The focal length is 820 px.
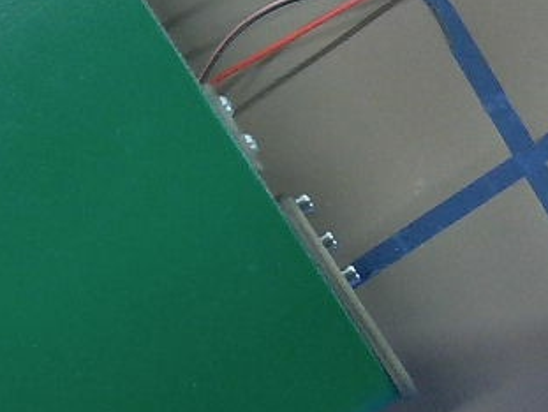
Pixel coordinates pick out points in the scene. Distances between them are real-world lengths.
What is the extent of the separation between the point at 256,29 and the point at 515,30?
0.339 ft

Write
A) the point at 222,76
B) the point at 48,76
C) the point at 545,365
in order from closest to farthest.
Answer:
the point at 48,76 → the point at 222,76 → the point at 545,365

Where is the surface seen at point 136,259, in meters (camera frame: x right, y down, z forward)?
(-0.044, 0.017, 0.260)

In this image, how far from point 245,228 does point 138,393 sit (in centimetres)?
6.5

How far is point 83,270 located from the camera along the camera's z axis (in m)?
0.258

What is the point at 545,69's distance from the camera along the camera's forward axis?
0.344 metres

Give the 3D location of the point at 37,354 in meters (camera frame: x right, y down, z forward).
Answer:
(-0.076, 0.048, 0.258)

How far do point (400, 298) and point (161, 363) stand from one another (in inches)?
4.75

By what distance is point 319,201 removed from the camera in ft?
1.105

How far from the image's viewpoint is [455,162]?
342mm

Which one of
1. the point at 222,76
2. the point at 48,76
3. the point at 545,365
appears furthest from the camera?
the point at 545,365

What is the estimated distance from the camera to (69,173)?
256 mm

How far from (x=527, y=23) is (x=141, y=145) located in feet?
0.568

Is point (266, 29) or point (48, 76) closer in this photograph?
point (48, 76)

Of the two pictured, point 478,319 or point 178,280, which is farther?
point 478,319

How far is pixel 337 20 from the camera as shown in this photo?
1.094ft

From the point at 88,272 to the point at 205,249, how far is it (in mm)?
38

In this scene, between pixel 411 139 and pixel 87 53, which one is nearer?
pixel 87 53

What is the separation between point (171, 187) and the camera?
0.259 meters

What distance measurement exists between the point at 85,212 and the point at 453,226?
0.159 m

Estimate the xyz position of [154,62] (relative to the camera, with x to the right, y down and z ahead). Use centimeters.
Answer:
(-3.7, -4.4, 25.7)

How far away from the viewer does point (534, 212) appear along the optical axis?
347mm

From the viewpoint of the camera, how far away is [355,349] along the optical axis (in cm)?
26.8
